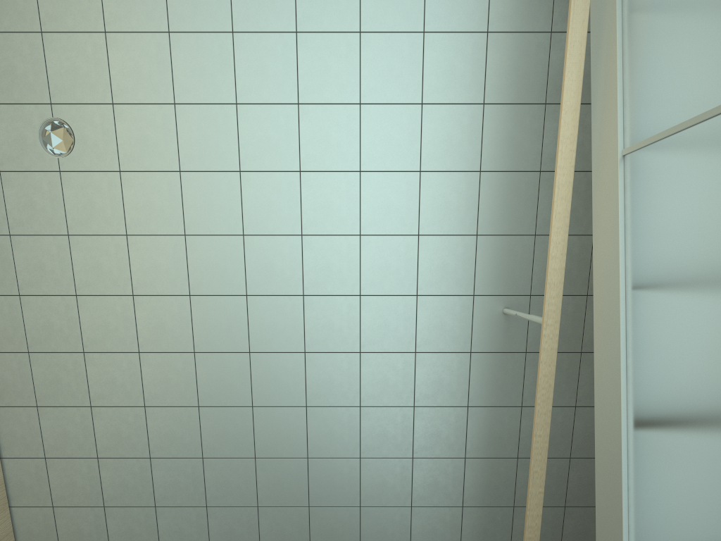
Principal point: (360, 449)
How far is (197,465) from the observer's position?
369 centimetres

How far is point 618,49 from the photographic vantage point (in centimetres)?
216

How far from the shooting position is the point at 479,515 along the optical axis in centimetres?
379

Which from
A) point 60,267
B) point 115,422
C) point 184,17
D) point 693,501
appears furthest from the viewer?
point 115,422

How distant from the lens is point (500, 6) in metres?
3.00

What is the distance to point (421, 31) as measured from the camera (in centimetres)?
303

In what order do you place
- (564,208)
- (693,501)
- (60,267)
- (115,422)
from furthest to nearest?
(115,422), (60,267), (564,208), (693,501)

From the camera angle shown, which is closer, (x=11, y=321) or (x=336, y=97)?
(x=336, y=97)

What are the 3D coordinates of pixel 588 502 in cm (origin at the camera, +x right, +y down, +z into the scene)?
(143, 33, 376)

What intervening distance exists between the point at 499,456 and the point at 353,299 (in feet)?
4.23

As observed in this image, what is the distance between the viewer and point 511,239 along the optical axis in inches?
130

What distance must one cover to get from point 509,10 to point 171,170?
191 cm

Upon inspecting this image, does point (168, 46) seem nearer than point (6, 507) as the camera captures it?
Yes

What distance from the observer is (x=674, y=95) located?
1.80 metres

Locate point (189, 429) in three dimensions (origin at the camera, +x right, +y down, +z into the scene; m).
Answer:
(-1.04, -0.12, 3.63)

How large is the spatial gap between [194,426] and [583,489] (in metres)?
2.43

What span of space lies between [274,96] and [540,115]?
139cm

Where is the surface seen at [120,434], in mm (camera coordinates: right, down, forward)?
(-1461, -93, 3634)

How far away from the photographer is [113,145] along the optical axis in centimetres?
318

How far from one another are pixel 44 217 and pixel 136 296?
0.62 meters

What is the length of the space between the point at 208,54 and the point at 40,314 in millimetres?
1676

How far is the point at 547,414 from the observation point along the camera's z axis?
8.93ft
